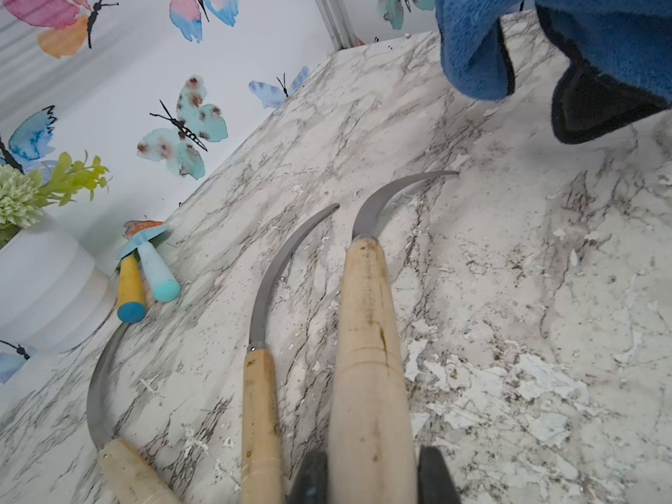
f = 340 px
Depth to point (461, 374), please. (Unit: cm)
20 cm.
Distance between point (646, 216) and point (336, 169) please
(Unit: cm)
28 cm.
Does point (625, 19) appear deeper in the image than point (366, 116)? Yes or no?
No.
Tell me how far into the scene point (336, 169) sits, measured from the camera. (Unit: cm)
40 cm.
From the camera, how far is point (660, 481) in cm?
13 cm.
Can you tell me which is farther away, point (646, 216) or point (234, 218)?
Point (234, 218).
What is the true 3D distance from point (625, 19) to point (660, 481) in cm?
18 cm.
